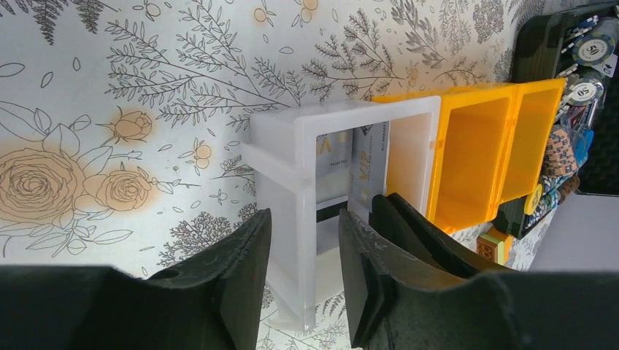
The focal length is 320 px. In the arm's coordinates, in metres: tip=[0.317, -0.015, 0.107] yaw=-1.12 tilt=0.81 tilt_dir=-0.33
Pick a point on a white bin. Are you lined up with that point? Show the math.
White bin: at (304, 273)
Where the gripper would land, going straight down: (226, 169)
Offset right in the image ≈ 0.015 m
Offset up in the image ≈ -0.052 m
Image right, in the arm's axes = (cos(yaw), sin(yaw)) = (cos(-1.12), sin(-1.12)) = (0.436, -0.900)
Image up, in the arm's axes = (-sin(yaw), cos(yaw)) = (0.900, 0.436)
Move = offset right · image right + offset up · image up = 0.015 · (0.436, -0.900) + (-0.052) · (0.900, 0.436) = (-0.040, -0.036) m
New position = tip + move = (0.317, -0.015) + (-0.040, -0.036) = (0.277, -0.051) m
Length of the move = √((-0.040)² + (-0.036)²) = 0.054 m
Lined up (within 0.02 m)? 0.054 ≥ 0.02, so no
